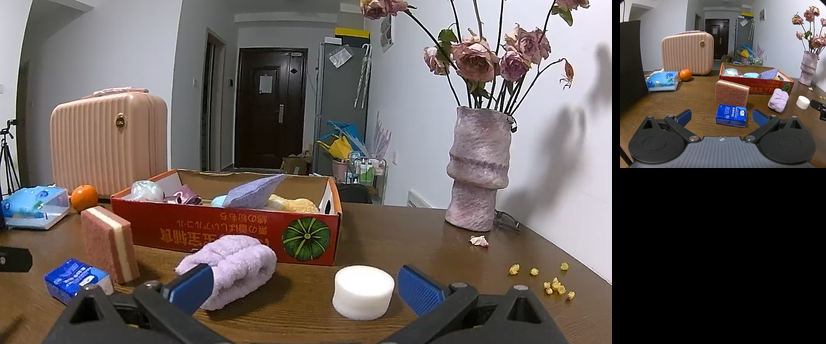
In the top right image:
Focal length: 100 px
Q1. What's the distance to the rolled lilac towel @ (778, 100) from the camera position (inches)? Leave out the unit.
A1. 10.3

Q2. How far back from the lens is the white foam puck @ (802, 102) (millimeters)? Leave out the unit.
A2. 270

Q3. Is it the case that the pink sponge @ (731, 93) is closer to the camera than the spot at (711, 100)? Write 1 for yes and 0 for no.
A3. 1

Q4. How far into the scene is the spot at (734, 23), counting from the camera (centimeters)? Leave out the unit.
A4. 386.7

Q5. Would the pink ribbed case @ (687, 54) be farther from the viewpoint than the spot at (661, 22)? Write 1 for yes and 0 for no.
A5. 0

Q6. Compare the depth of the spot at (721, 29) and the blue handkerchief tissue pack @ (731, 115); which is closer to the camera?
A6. blue handkerchief tissue pack @ (731, 115)

